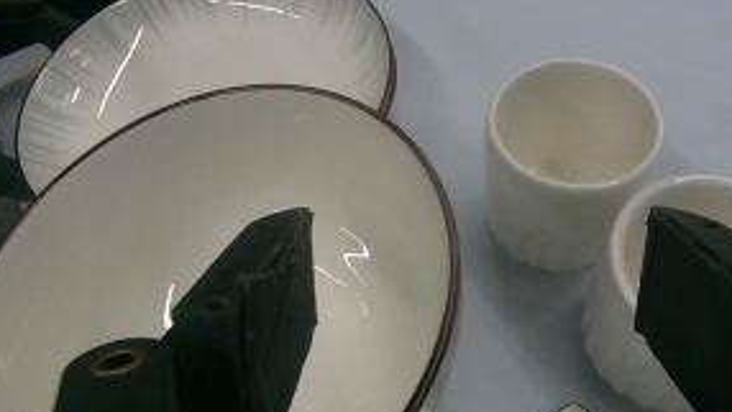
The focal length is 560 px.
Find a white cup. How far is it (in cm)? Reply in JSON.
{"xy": [577, 116], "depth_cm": 23.0}
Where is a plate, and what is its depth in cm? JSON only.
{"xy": [259, 21], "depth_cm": 32.0}
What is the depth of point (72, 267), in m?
0.157
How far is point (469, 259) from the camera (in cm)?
24.7
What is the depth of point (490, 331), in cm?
22.9
